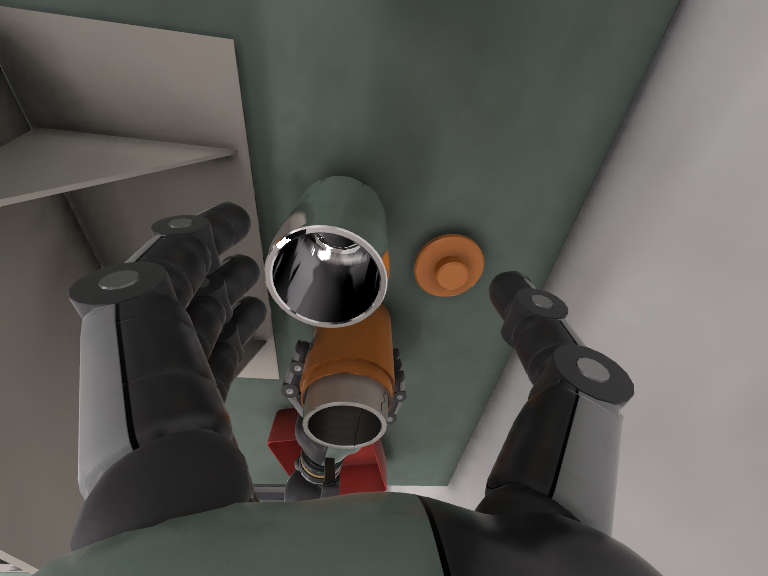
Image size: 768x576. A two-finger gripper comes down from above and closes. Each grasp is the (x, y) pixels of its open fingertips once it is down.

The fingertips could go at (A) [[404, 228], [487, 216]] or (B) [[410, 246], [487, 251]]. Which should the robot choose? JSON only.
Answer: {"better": "B", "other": "misses"}

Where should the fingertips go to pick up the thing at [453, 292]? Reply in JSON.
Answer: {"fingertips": [[411, 276], [484, 246]]}

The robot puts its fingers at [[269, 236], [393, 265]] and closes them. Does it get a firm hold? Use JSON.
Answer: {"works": true}

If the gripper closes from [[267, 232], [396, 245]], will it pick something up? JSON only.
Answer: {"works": true}

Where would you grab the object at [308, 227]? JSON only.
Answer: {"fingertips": [[269, 242], [390, 272]]}

